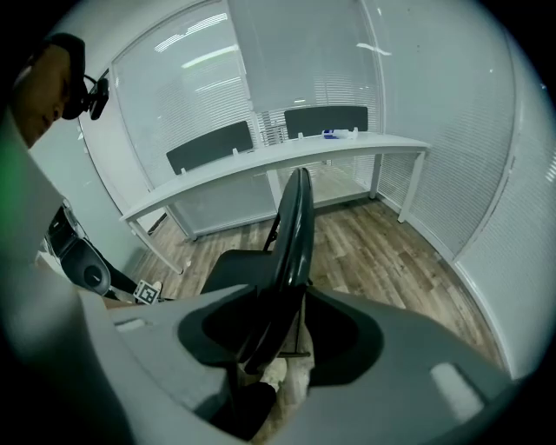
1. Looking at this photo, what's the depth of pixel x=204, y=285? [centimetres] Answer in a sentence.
The image puts pixel x=204, y=285 at a depth of 50.7 cm.
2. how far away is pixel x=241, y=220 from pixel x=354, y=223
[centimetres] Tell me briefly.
Straight-line distance, pixel x=354, y=223 to pixel x=241, y=220: 119.1 cm.
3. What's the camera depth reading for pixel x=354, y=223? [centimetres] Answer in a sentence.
Pixel x=354, y=223 is at a depth of 114.0 cm.
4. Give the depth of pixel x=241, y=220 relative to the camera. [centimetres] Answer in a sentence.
The distance between the lens and pixel x=241, y=220 is 146.5 cm.
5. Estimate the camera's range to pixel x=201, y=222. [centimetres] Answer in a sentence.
The distance from the camera to pixel x=201, y=222 comes out to 142.2 cm.
